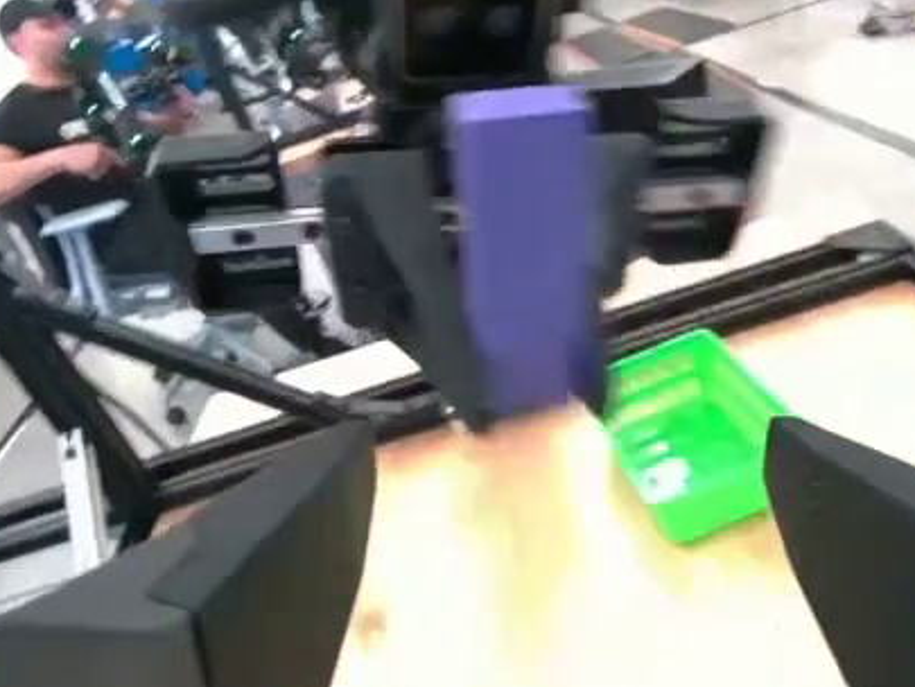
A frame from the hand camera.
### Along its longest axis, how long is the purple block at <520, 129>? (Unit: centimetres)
7 centimetres

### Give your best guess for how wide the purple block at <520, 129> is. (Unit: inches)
1 inch

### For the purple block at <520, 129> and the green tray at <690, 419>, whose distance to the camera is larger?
the green tray

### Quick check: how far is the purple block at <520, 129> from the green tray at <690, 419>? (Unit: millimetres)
453 millimetres

